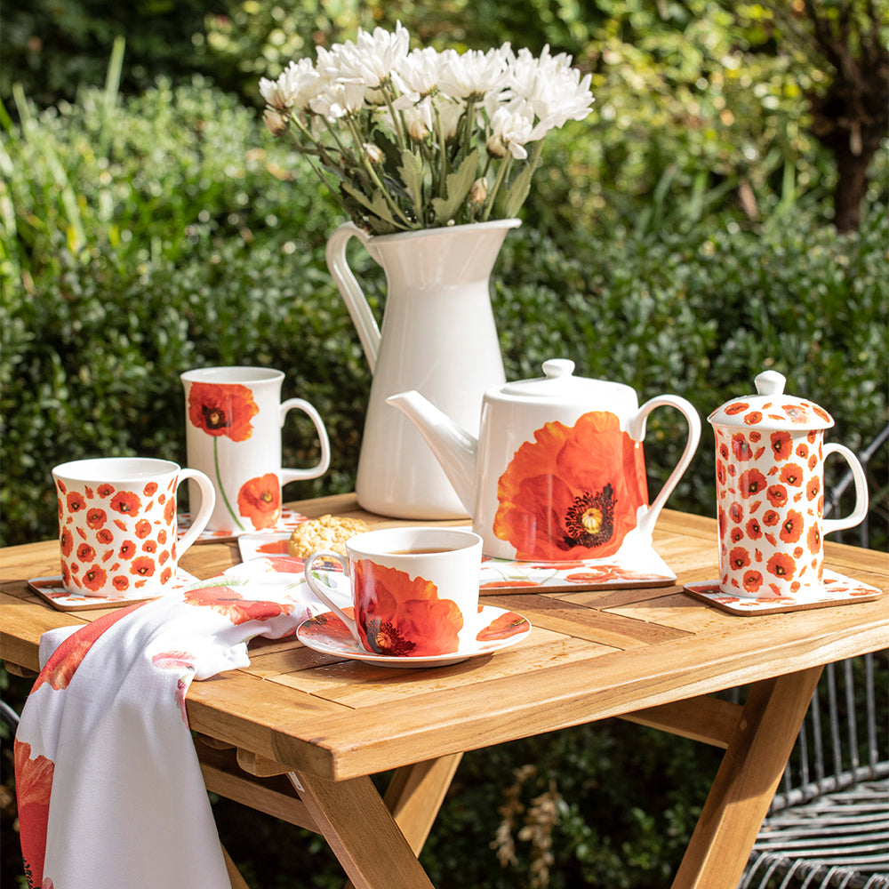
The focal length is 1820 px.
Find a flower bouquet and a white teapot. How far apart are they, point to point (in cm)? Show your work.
Flower bouquet: at (425, 127), depth ≈ 132.7 cm
White teapot: at (555, 465), depth ≈ 126.8 cm
Gap across the image ≈ 26.2 cm
Depth gap = 132.7 - 126.8 = 5.9 cm
Straight-line distance = sqrt(gap across the image^2 + depth gap^2) = sqrt(26.2^2 + 5.9^2) = 26.9 cm
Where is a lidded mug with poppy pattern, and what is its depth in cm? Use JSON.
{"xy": [774, 492], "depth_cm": 118.1}
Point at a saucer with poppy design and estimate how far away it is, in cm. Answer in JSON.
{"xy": [348, 648], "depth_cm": 109.3}
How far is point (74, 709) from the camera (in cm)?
108.3
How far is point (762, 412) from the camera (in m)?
1.187
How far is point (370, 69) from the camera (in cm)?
130.7
